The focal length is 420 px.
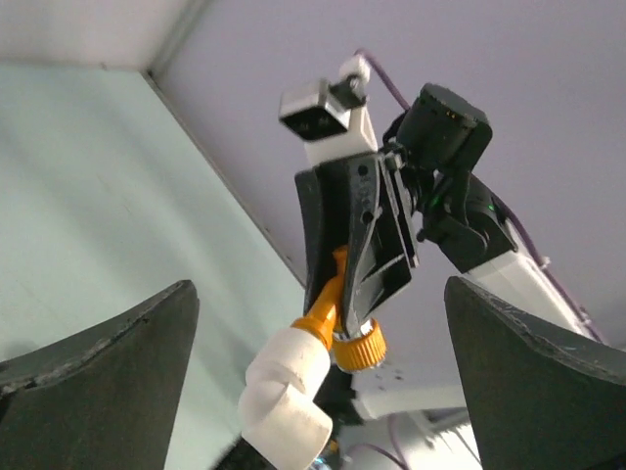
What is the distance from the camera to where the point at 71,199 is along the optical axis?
0.636 meters

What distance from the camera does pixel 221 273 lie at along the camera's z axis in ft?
2.473

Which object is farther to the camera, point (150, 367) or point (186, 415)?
point (186, 415)

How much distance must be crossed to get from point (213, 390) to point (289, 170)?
0.475 metres

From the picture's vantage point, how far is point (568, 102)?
0.638 m

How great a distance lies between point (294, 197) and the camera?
0.921m

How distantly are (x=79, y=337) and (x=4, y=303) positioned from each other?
0.514 m

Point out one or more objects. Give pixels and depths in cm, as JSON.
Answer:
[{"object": "orange ribbed knob", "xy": [360, 348], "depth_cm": 29.1}, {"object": "white elbow fitting", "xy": [285, 393], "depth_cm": 19.8}]

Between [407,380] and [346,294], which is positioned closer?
[346,294]

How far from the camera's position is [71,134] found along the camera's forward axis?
705mm

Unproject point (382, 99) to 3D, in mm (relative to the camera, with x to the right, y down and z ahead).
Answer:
(130, -251, 774)

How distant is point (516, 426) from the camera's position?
0.299ft

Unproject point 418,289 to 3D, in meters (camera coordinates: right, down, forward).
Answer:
(0.216, 0.111, 0.854)

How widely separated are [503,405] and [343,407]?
51.2 centimetres

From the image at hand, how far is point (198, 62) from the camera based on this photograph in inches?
36.50

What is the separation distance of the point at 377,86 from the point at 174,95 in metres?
0.474

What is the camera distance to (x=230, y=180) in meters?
0.922

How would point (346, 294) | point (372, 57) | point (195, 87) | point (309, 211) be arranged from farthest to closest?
1. point (195, 87)
2. point (372, 57)
3. point (309, 211)
4. point (346, 294)
